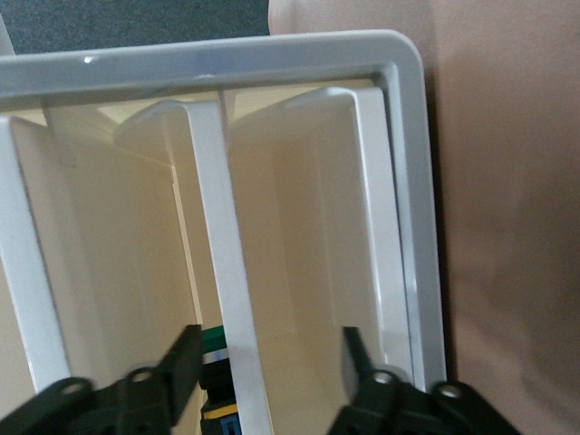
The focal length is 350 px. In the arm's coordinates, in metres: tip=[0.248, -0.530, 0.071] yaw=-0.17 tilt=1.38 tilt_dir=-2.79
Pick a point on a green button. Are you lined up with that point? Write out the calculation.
Green button: pixel (214, 343)
Going straight down, the gripper lands at: (424, 322)
Gap right in the picture ≈ -0.017 m
Gap up in the picture ≈ -0.007 m
Picture right, in the arm's axes = (cos(yaw), sin(yaw)) = (cos(-0.17), sin(-0.17)) = (0.986, -0.169)
Picture up, in the arm's axes = (-sin(yaw), cos(yaw)) = (0.169, 0.986)
Move = gap right · picture right + gap up · picture up = -0.017 · (0.986, -0.169) + (-0.007) · (0.169, 0.986) = (-0.018, -0.004) m
Goal = tip + move = (0.248, -0.530) + (-0.018, -0.004) = (0.230, -0.534) m
Length of the move = √((-0.018)² + (-0.004)²) = 0.018 m
Lined up (within 0.02 m)? 0.018 < 0.02, so yes
